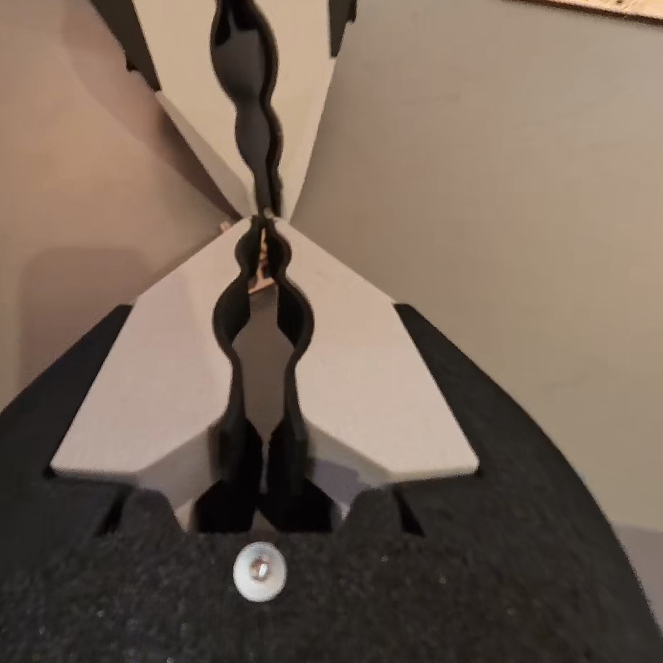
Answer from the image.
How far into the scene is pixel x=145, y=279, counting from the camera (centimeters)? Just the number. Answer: 16.4
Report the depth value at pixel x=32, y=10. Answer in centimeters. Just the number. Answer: 17.4
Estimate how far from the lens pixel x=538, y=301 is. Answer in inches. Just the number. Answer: 7.5
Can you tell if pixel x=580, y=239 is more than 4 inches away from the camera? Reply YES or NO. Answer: YES
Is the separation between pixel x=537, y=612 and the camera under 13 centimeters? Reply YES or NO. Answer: YES
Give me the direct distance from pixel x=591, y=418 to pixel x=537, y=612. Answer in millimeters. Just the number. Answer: 150
